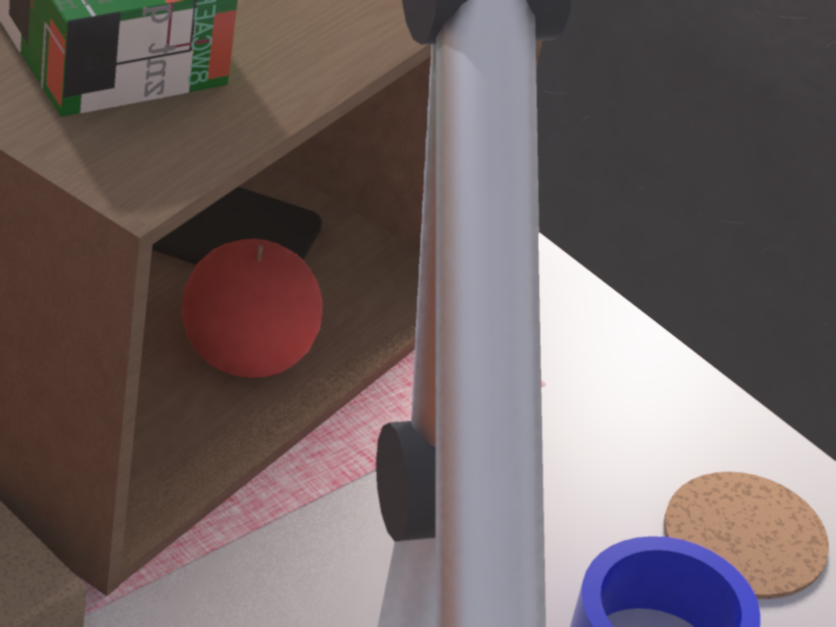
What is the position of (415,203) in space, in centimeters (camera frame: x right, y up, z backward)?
(-0.1, 6.8, -154.8)

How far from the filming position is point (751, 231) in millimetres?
1824

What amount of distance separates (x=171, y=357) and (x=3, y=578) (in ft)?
0.72

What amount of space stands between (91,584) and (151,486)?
0.240 feet

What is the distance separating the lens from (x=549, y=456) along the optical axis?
146.3 cm

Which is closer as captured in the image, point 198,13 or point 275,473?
point 198,13

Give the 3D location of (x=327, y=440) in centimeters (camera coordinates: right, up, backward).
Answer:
(-5.2, -7.3, -144.5)

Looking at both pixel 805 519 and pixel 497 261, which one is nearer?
pixel 497 261

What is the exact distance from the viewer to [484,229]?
1.01m

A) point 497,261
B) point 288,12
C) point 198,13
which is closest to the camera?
point 497,261

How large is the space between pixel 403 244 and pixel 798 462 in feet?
0.92

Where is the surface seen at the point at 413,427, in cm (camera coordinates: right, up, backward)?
(-0.2, -5.3, -116.1)

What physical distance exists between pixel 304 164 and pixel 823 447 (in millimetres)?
495

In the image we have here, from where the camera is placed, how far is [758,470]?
147.9 centimetres

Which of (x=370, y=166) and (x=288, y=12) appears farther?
(x=370, y=166)

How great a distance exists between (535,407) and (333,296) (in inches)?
21.34

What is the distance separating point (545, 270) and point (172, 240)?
9.36 inches

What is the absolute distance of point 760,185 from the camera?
179.9cm

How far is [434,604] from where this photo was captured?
120.7 cm

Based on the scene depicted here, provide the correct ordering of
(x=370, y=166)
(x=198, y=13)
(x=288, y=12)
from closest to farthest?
(x=198, y=13)
(x=288, y=12)
(x=370, y=166)

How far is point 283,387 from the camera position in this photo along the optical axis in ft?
4.78

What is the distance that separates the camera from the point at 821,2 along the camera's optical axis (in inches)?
66.53

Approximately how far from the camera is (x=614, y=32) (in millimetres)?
1849
